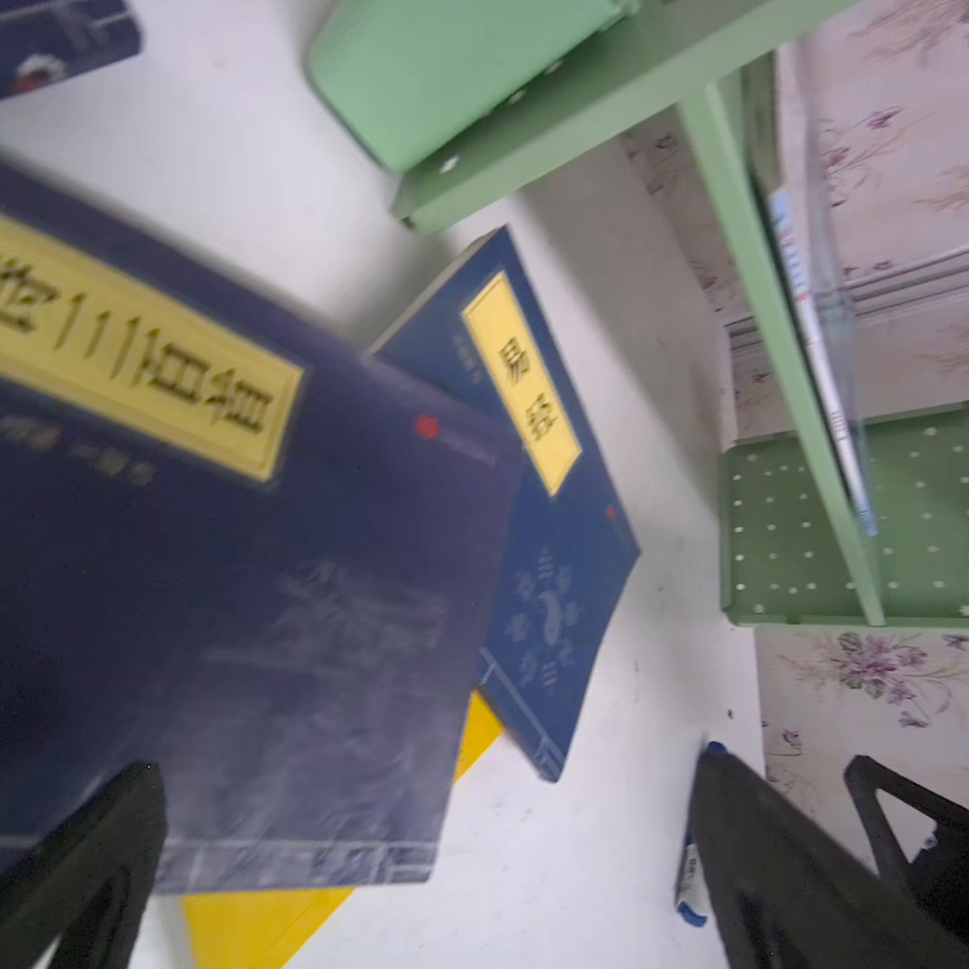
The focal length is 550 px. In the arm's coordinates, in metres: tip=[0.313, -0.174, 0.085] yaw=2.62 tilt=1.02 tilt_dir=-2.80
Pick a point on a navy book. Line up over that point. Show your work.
Navy book: pixel (473, 341)
Spot straight below the gripper: (259, 746)
Gap right in the picture ≈ 0.079 m
Gap up in the picture ≈ 0.126 m
Picture right, in the arm's axes = (cos(yaw), sin(yaw)) = (cos(2.62), sin(2.62)) = (-0.867, 0.498)
Picture up, in the arm's axes = (-sin(yaw), cos(yaw)) = (-0.498, -0.867)
Move = gap right · picture right + gap up · picture up = 0.079 · (-0.867, 0.498) + 0.126 · (-0.498, -0.867) = (-0.131, -0.070) m
New position = tip + move = (0.313, -0.174) + (-0.131, -0.070) = (0.182, -0.244) m
Distance to move = √((-0.131)² + (-0.070)²) = 0.149 m
Lined up before the move (within 0.02 m)? 0.149 ≥ 0.02, so no
